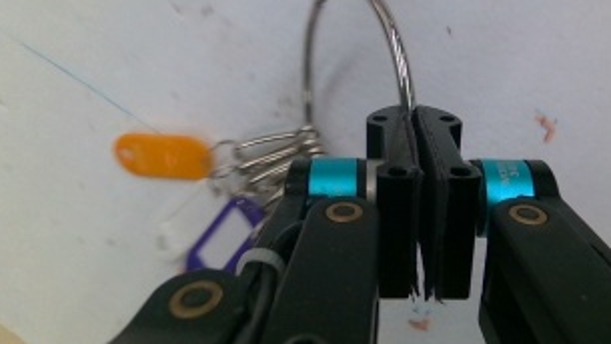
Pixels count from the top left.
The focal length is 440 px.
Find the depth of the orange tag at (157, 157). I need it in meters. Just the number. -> 0.198
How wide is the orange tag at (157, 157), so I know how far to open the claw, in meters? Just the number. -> 0.019
